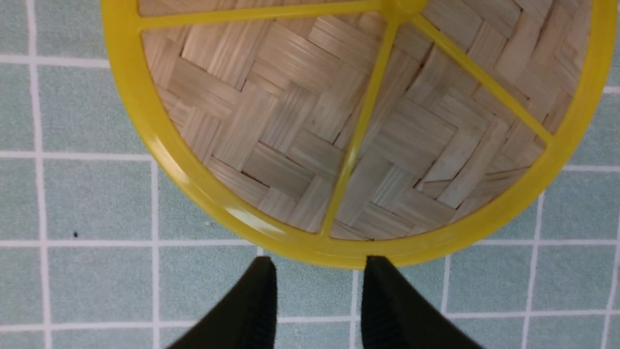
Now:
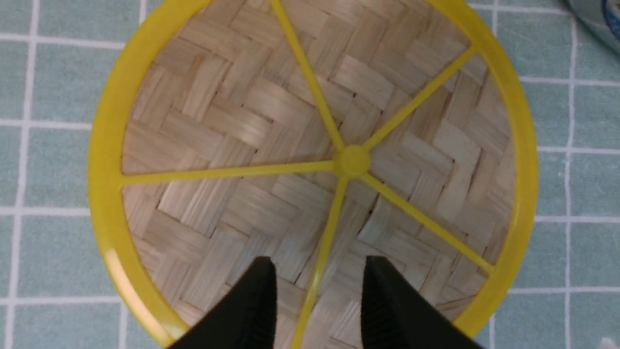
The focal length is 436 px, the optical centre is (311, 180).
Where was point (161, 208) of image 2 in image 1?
[185, 56]
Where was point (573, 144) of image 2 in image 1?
out of view
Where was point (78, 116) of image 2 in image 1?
out of view
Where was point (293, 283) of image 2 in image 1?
[332, 143]
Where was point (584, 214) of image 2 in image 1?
out of view
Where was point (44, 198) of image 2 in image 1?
[59, 44]
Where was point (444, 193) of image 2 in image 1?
[507, 49]
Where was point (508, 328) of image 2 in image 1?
[560, 204]
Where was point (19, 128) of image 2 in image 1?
out of view
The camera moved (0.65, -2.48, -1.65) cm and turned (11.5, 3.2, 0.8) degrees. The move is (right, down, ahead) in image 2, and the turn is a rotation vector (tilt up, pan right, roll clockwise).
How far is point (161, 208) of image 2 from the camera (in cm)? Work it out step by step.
Same point in image 1: (185, 56)
Lens distortion: small
Corrected for the turn = (185, 56) rotated by (-11.5, -3.2, -0.8) degrees = (162, 147)
Shift in y = 147 - 208 = -61 px
Pixels from centre = 147 - 180 = -33 px
Depth = (focal length * move down - pixels from centre * move ahead) / shift = (436 * (-2.48) - (-33) * (-1.65)) / (-61) = (-1081.28 - 54.45) / (-61) = -1135.73 / (-61) = 18.6 cm
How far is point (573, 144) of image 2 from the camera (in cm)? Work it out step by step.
Same point in image 1: out of view, so can't triangulate
Depth by eye: about 24.3 cm
